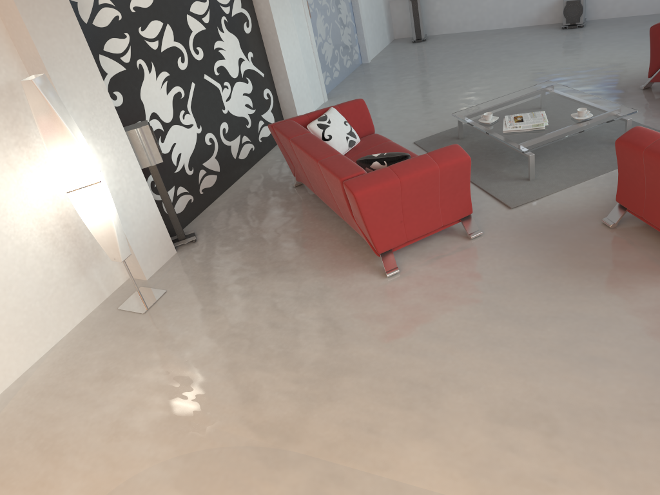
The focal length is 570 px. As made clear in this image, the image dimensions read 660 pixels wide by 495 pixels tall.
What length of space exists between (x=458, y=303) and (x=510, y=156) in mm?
2059

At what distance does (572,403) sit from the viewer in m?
2.86

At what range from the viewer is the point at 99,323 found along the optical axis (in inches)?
170

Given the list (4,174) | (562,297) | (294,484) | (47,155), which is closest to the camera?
(294,484)

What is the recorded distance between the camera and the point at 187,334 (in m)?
3.98

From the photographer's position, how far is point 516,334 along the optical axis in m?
3.33

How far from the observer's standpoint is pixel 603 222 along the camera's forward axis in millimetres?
4028

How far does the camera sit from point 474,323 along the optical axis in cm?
348

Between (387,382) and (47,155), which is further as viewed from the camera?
(47,155)

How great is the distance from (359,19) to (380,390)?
6476 mm

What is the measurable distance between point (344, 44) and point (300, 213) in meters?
3.93

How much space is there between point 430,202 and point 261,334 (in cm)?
150

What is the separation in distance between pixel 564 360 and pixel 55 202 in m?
3.53

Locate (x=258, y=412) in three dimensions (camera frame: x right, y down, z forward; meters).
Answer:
(-0.40, 0.94, 3.25)

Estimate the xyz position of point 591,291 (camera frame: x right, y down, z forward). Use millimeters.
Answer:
(1601, 270, 3501)

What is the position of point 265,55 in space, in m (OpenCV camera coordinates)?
(-0.70, -2.10, 6.25)

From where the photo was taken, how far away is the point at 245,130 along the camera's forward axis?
604 cm

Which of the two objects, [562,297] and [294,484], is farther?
[562,297]

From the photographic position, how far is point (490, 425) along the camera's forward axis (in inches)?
112

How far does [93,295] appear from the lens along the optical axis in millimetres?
4481

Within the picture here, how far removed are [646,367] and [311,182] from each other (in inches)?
111

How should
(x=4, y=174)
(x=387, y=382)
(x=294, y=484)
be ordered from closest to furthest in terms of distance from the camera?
1. (x=294, y=484)
2. (x=387, y=382)
3. (x=4, y=174)

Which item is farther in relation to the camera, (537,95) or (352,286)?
(537,95)
